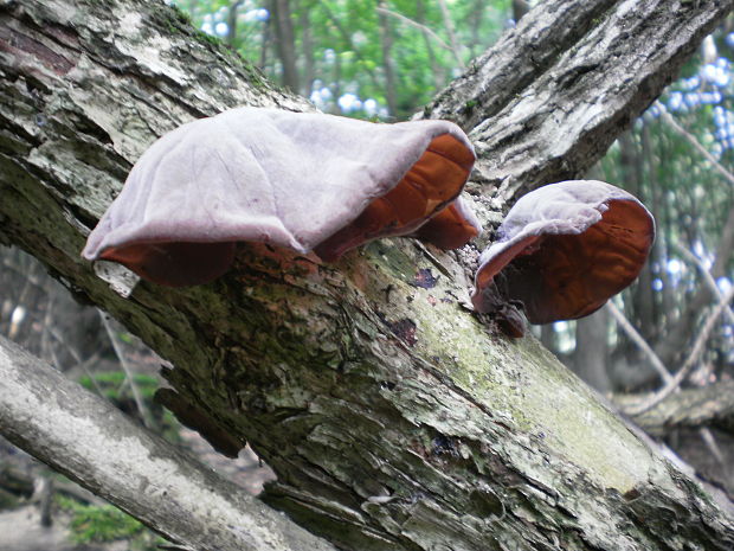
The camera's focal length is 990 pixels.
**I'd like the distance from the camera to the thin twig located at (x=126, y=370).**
I'd say 1.708 m.

